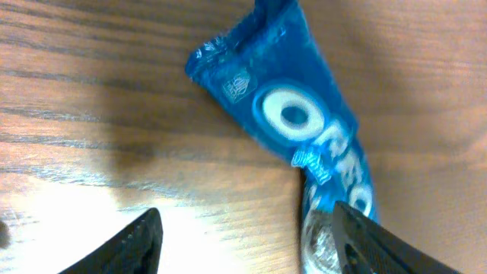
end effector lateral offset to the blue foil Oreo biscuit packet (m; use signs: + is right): 0.008
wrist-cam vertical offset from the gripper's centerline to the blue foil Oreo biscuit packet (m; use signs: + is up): 0.054
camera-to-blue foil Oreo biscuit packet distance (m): 0.107
